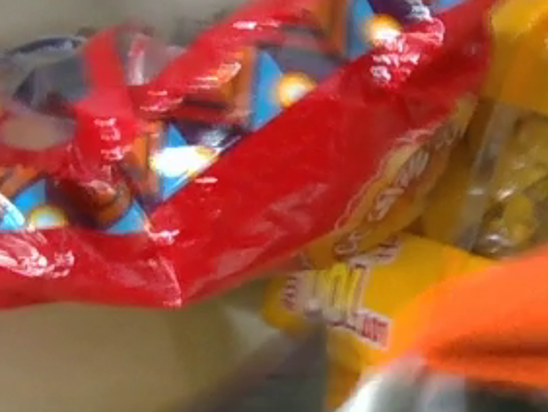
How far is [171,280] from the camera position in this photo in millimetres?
189

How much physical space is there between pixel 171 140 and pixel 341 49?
44mm

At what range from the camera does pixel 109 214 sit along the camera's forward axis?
0.191m

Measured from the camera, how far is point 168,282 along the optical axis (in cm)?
18.9

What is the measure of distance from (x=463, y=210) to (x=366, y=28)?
8.1 cm

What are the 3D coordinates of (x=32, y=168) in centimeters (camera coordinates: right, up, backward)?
(-5.7, 0.9, -19.9)

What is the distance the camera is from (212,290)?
19.6 cm

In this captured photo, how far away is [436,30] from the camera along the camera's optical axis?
178 millimetres

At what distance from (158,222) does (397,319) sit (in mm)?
90

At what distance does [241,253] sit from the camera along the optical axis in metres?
0.192

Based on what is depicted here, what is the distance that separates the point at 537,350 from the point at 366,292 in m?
0.140

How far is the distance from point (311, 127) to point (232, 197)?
0.025 metres

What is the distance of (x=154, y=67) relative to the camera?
19.7 cm

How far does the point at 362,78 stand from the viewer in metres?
0.179

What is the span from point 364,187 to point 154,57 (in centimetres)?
6.1

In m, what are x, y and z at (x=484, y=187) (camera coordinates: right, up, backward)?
(0.067, 0.006, -0.236)

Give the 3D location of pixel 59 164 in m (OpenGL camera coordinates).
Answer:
(-0.051, 0.010, -0.199)

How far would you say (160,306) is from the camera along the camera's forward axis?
0.192m
